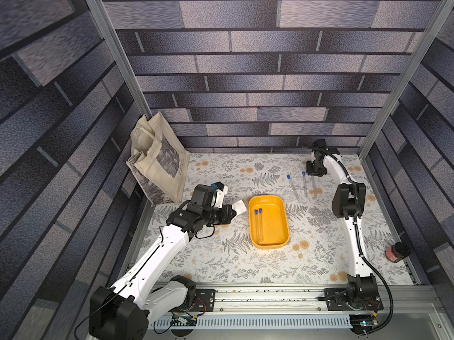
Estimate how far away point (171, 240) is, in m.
0.50
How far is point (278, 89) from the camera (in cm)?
97.6
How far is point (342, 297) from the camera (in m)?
0.76
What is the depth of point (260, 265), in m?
0.83
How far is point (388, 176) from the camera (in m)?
1.04
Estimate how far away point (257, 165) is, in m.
1.19
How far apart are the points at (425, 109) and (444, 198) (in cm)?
34.8
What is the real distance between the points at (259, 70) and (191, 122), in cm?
44.8
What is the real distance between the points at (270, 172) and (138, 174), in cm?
64.2
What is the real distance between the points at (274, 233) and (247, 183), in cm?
30.9
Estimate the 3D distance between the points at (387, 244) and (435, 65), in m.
0.73
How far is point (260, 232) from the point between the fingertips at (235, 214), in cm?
18.9
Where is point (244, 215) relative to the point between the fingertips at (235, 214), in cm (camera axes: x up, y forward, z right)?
-4.1, 18.4, 2.5
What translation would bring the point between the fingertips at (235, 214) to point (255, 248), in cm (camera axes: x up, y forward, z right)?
-16.3, 8.1, 7.7
